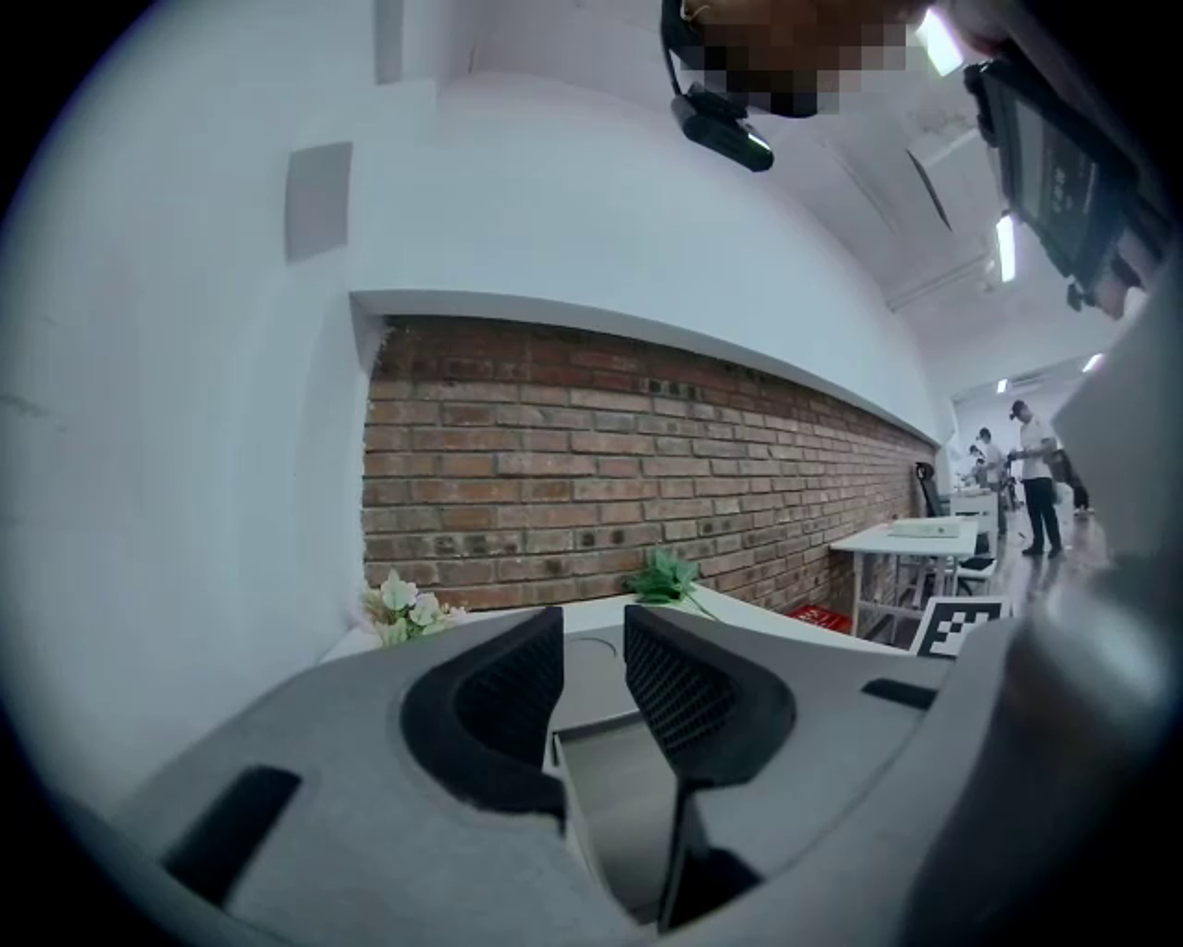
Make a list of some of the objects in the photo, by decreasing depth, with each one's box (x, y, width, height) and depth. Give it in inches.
- red plastic crate: [787, 605, 63, 29], 31.9 in
- green leafy plant: [625, 547, 92, 73], 23.6 in
- white table: [320, 588, 582, 74], 22.0 in
- white flower bouquet: [362, 568, 104, 79], 15.1 in

